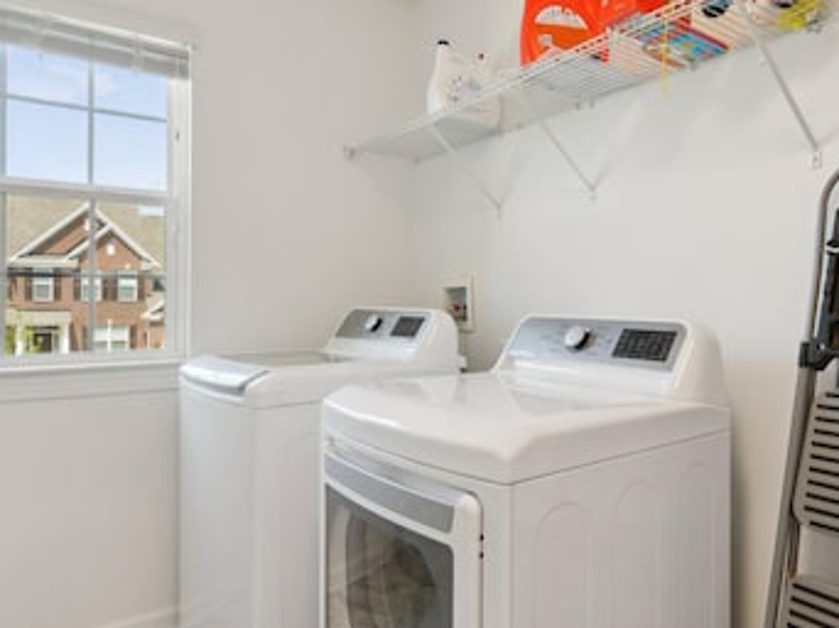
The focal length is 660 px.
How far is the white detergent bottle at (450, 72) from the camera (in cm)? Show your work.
Edges: (445, 39), (431, 114)
Actual span ≈ 25.7 cm
Span in the image = √((445 − 431)² + (114 − 39)²) = 76 px
Distance from the camera = focal length × actual span / span in the image = 660 × 25.7 / 76 = 223.2 cm
